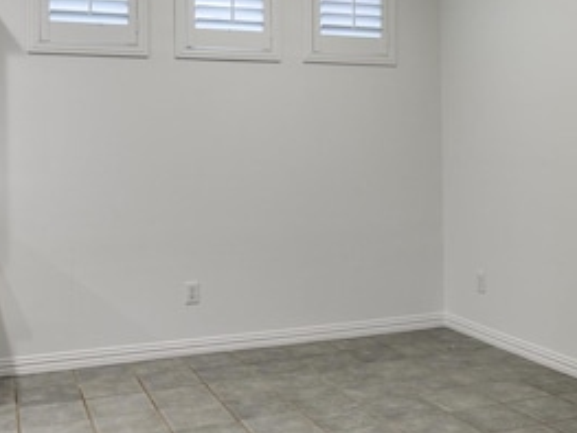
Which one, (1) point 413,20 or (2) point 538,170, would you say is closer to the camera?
(2) point 538,170

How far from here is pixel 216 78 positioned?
15.3 ft

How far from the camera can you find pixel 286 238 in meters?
4.90

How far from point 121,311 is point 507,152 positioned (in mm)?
2466

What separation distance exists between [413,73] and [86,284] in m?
2.49

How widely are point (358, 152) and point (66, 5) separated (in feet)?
6.61

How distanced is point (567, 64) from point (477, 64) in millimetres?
876

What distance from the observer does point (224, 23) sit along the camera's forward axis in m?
4.65

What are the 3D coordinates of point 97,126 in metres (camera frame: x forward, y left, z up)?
(4.46, 1.10, 0.53)

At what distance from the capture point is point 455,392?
3881mm

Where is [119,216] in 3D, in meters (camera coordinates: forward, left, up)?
(4.54, 0.98, 0.01)

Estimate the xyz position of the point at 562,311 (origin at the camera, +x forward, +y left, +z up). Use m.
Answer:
(4.13, -1.49, -0.51)

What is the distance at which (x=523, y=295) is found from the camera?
4450mm

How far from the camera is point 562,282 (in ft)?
13.5

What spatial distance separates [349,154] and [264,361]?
4.69ft

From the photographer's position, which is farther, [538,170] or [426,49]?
[426,49]

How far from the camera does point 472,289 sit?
4.97m

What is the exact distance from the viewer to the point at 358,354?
15.2 feet

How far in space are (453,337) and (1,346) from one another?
2713 mm

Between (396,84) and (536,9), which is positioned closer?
(536,9)

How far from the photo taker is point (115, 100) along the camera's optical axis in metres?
4.48
